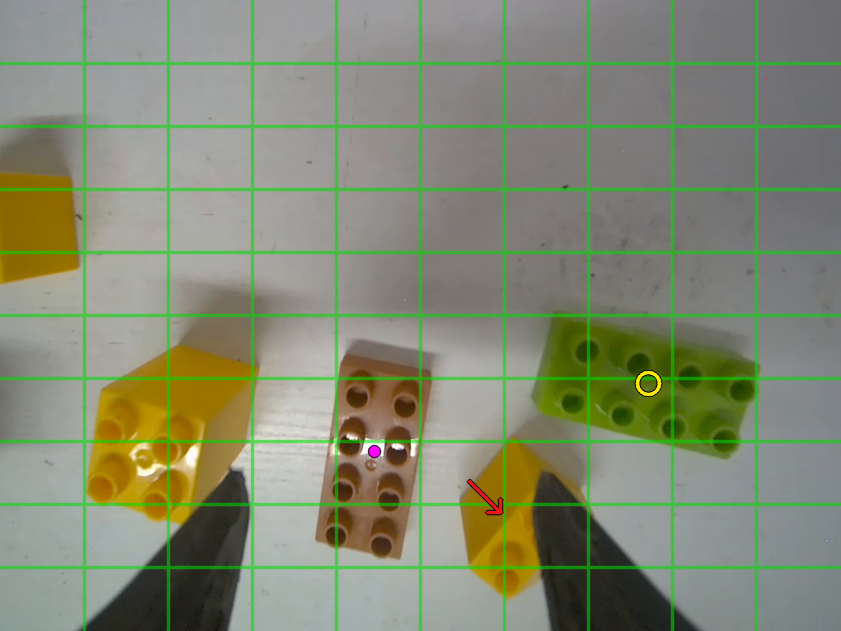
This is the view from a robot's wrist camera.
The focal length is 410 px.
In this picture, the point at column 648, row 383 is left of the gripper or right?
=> right
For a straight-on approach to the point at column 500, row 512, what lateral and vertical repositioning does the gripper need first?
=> right by 3.7 cm, down by 3.7 cm
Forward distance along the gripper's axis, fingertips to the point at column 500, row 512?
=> 2.2 cm
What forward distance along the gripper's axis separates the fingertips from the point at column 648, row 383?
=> 4.3 cm
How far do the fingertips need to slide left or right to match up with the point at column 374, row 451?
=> left by 0.4 cm
